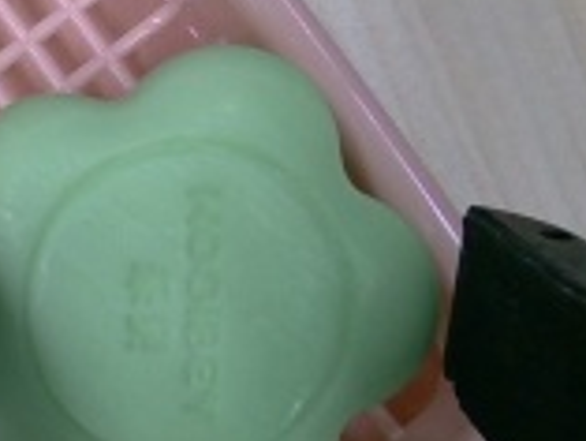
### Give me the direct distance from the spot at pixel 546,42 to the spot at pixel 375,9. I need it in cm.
3.3 cm

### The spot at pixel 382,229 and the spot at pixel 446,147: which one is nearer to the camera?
The spot at pixel 382,229

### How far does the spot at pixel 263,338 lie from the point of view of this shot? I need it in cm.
9.6 cm

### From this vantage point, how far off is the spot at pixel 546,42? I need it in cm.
16.3 cm

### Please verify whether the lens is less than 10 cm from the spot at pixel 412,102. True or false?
False

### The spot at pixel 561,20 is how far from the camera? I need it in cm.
16.4 cm

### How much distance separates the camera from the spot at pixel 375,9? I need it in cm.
15.4 cm

